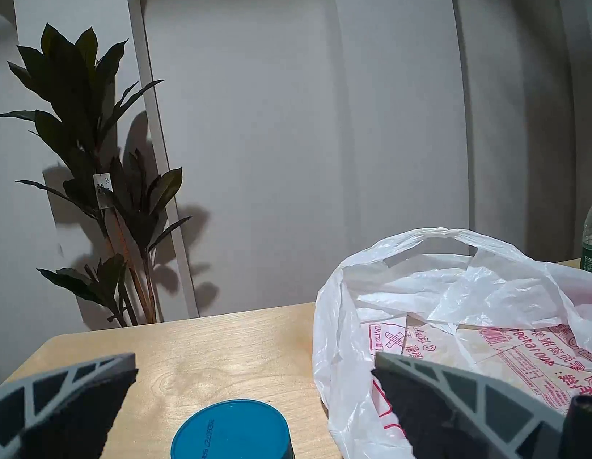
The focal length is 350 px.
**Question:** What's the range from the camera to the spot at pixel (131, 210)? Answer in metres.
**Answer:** Around 1.285 metres.

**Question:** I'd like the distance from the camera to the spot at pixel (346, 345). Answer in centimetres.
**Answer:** Maybe 31.5 centimetres.

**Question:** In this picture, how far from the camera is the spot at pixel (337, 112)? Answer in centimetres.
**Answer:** 161.5 centimetres or so.

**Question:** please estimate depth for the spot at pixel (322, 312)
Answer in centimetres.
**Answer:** 39.3 centimetres or so.

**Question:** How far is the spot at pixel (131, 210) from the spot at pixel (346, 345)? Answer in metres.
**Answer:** Approximately 1.192 metres.

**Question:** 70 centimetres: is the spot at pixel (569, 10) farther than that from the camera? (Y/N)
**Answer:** Y

